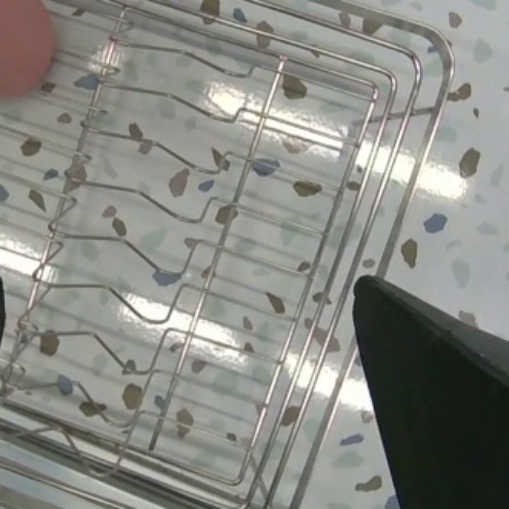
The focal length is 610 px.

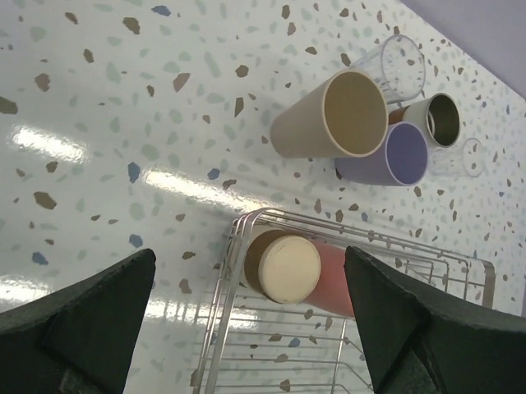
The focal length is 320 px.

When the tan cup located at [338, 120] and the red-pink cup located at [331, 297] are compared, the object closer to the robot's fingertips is the red-pink cup.
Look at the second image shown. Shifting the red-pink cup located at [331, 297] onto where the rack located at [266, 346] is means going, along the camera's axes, 2.6 inches left, 3.6 inches down and 3.6 inches forward.
